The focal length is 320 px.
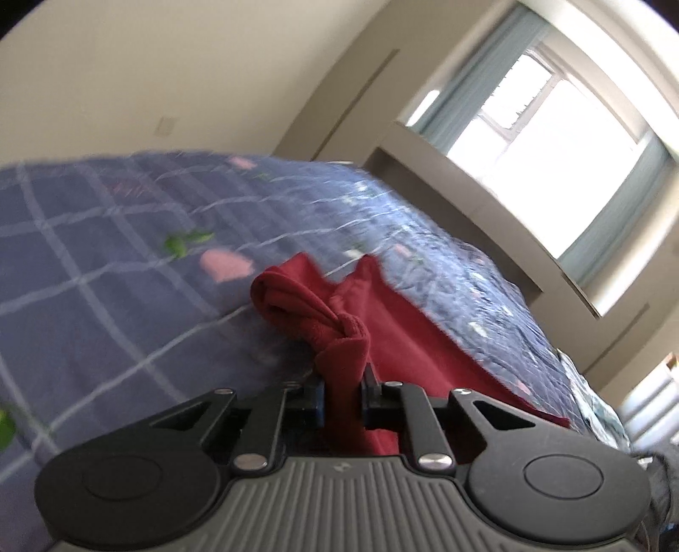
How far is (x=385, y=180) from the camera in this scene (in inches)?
81.66

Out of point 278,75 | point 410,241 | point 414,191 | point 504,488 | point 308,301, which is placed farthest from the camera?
point 414,191

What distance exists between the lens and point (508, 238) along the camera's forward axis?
5.535 ft

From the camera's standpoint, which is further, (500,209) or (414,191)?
(414,191)

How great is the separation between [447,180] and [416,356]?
1.683m

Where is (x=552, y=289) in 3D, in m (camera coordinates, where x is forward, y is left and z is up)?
(1.682, -1.332, 0.031)

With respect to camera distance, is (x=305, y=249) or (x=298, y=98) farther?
(x=298, y=98)

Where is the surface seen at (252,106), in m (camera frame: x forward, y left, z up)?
(1.367, 0.463, 0.964)

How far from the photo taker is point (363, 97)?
63.75 inches

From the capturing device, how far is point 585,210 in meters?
1.882

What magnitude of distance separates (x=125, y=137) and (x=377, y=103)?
1.379 m

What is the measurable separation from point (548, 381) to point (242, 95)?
163.3cm

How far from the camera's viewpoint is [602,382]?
1709mm

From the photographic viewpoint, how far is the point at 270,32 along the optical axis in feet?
3.300

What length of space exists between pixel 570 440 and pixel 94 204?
1.000ft

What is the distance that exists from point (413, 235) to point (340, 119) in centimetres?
127.6

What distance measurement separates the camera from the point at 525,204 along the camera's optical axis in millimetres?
2029

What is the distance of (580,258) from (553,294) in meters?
0.597

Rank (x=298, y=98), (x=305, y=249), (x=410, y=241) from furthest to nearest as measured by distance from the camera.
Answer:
1. (x=298, y=98)
2. (x=410, y=241)
3. (x=305, y=249)

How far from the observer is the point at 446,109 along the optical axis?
186.5 centimetres

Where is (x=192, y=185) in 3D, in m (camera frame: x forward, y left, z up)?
(0.303, 0.165, 0.119)

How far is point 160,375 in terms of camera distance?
0.456ft

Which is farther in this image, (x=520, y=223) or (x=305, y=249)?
(x=520, y=223)
